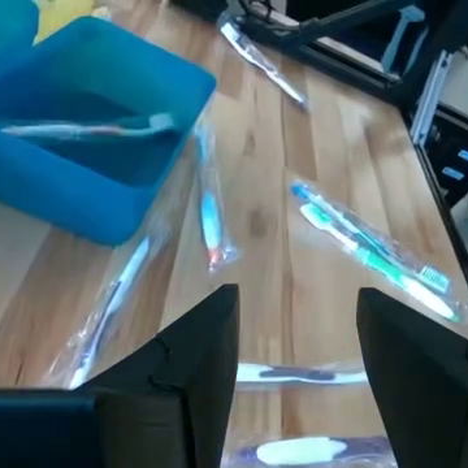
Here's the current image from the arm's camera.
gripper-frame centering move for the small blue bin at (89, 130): Left: 14 centimeters, up: 2 centimeters.
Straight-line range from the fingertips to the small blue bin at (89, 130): 27 centimeters.
